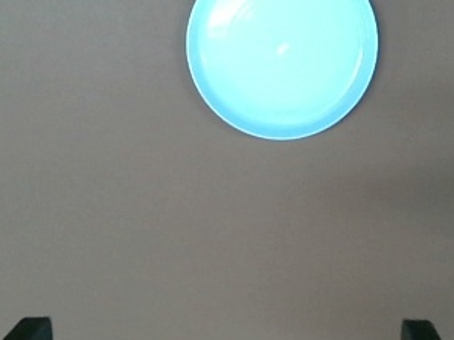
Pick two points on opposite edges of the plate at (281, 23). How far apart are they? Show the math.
Real size: about 18.4 cm
Opposite edges: (188, 43), (377, 43)
Size in the image = 377 - 188 = 189 px
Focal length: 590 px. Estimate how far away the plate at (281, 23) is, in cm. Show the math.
Depth = focal length * real size / size in the image = 590 * 18.4 / 189 = 57.4 cm
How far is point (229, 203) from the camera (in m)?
0.617
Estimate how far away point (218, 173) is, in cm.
61.3
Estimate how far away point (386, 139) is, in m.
0.597
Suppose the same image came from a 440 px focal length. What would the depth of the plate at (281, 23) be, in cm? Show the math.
Depth = focal length * real size / size in the image = 440 * 18.4 / 189 = 42.8 cm
